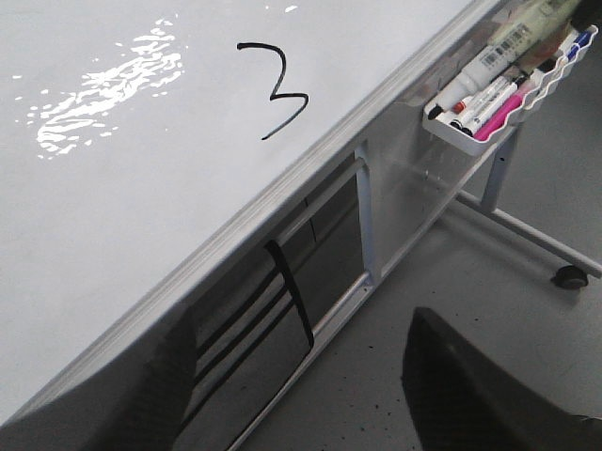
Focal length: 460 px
Question: Along the approach direction, how far is the whiteboard at (138, 110) past the fingertips? Give it in centimeters. A rough figure will do. Format: JSON
Answer: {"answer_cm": 20}

Question: In this wrist-cam shot, is the whiteboard at (138, 110) on the left or the right side of the fingers? Format: JSON
Answer: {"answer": "left"}

Question: On the wrist camera, does the arm need to shift up or down to be pointed dead at the whiteboard at (138, 110)? Format: JSON
Answer: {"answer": "up"}

